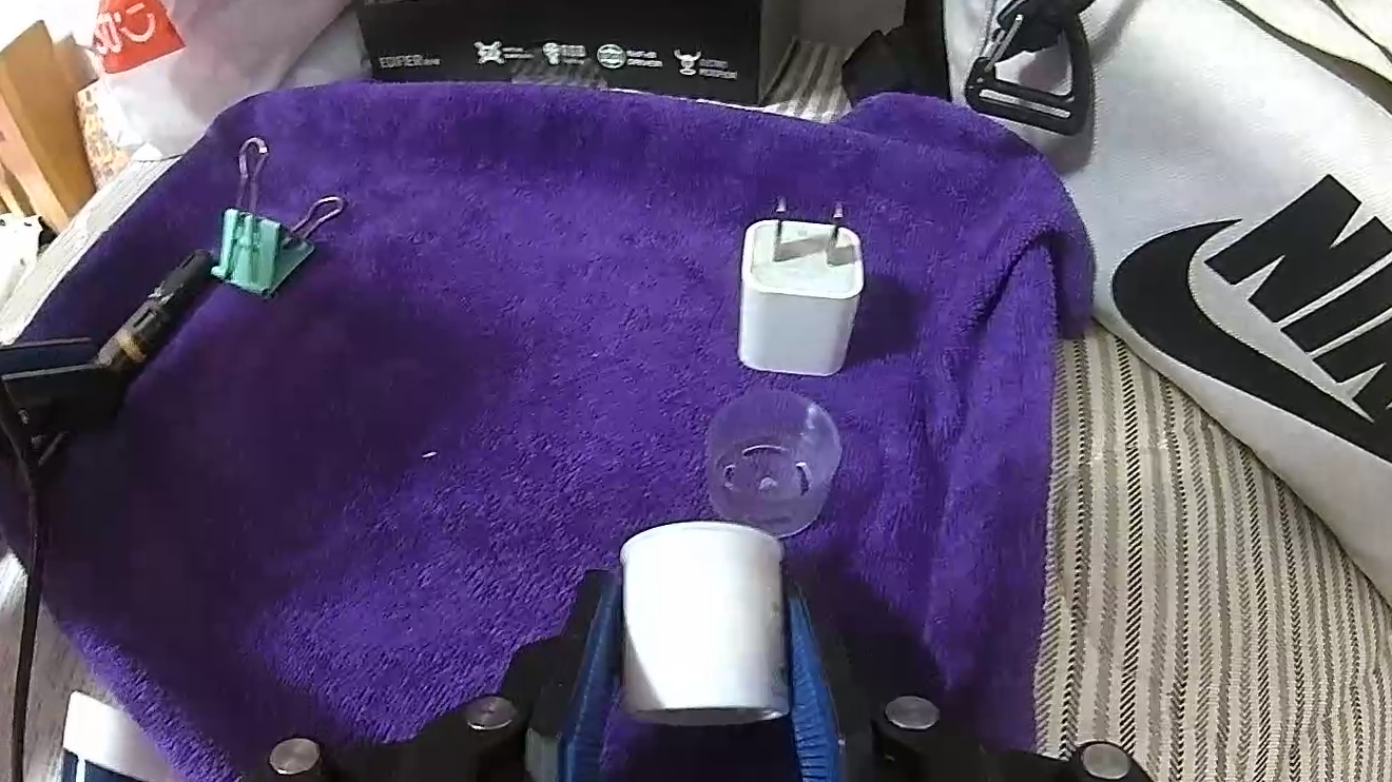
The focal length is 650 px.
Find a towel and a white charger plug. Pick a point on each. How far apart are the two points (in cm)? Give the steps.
Towel: pixel (474, 394), depth ≈ 16.0 cm
White charger plug: pixel (803, 308), depth ≈ 14.2 cm
Offset in the image plane ≈ 8.3 cm
Depth offset = 16.0 − 14.2 = 1.8 cm
Total distance = √(offset in the image plane² + depth offset²) = √(8.3² + 1.8²) = 8.5 cm
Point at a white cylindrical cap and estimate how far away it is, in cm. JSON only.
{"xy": [700, 626], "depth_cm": 9.9}
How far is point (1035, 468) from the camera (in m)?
0.109
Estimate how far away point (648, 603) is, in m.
0.103
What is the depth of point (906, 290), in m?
0.170
